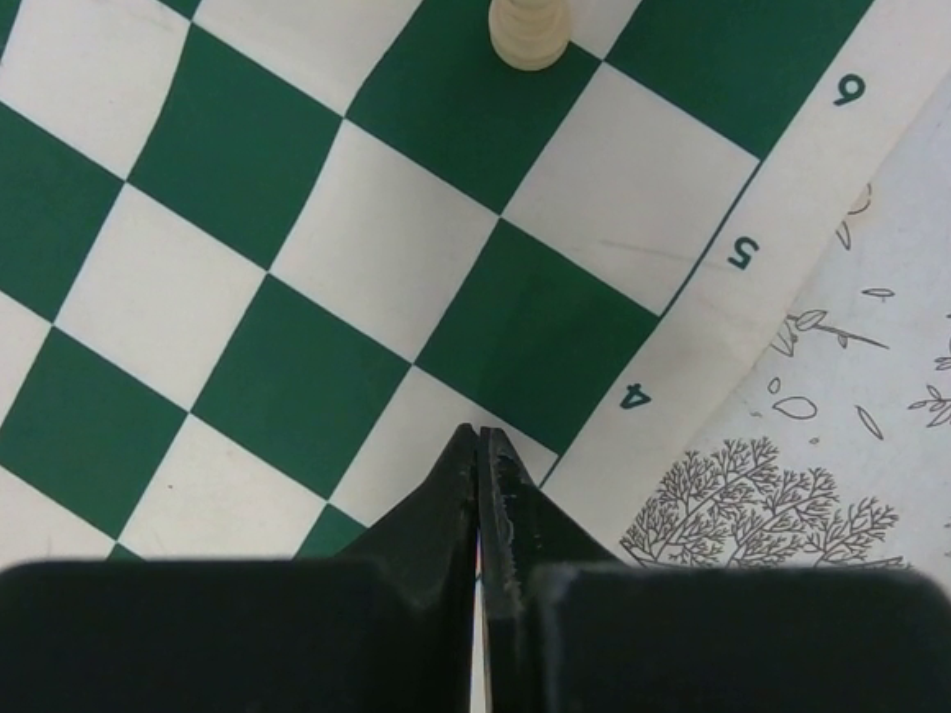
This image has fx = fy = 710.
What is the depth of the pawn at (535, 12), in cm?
12.7
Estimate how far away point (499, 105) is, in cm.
14.3
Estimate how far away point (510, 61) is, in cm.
14.0
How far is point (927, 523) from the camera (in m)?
0.145
